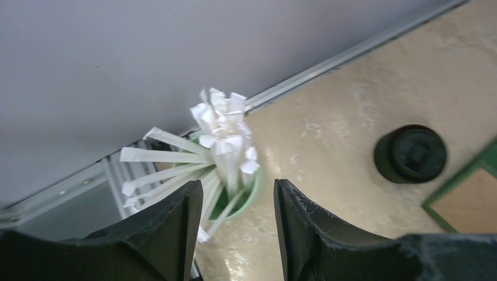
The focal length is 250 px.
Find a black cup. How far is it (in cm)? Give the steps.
Location: (409, 149)
Endpoints: (409, 124), (411, 182)
Span in the image = sqrt((411 - 409)^2 + (182 - 124)^2) = 58 px
Actual span: about 8.5 cm
Distance from the camera = focal length * actual span / span in the image = 250 * 8.5 / 58 = 36.6 cm
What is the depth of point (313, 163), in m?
0.436
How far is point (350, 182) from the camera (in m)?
0.424
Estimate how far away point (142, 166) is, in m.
0.467
